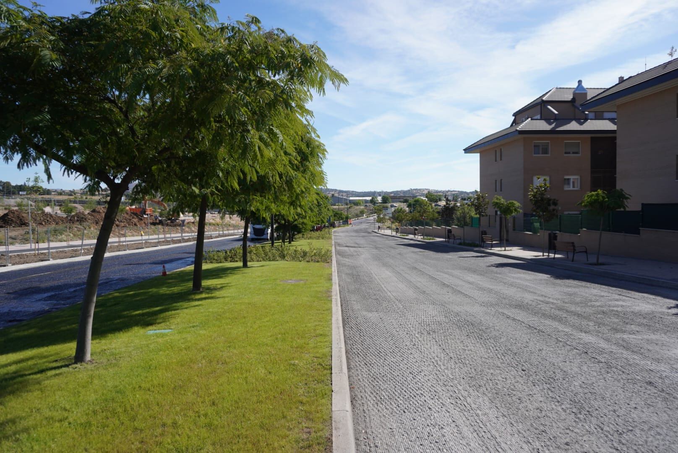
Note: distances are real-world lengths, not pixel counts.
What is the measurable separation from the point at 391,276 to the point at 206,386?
1181cm

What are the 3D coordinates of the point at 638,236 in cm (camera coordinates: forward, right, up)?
(2030, 1392, -48)

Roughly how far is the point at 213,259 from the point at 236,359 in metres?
17.3

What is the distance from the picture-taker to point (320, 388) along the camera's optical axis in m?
5.07

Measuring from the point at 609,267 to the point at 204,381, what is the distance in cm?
1742

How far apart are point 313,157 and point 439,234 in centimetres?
3720

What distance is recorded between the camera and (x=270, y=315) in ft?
28.9

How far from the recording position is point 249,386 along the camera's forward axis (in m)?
5.05

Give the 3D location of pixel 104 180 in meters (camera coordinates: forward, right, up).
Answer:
(6.39, -3.44, 0.67)

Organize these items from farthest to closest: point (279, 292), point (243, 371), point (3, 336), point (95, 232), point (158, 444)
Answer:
point (95, 232) > point (279, 292) > point (3, 336) > point (243, 371) > point (158, 444)

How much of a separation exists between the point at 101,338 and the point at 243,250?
10.9 m

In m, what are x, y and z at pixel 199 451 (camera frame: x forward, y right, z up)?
(3.73, -1.19, -1.92)

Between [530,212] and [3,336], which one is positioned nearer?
[3,336]

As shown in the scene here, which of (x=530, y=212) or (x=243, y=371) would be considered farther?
(x=530, y=212)

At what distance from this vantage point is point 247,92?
5.59 meters

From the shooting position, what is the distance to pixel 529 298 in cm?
1135

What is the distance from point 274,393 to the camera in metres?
4.89

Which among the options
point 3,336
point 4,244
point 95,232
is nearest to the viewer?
point 3,336

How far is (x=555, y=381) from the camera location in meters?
5.50

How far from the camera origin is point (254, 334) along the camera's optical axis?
7.32 meters

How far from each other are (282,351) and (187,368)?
135 centimetres

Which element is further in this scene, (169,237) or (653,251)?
(169,237)

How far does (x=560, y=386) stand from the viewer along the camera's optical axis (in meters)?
5.37
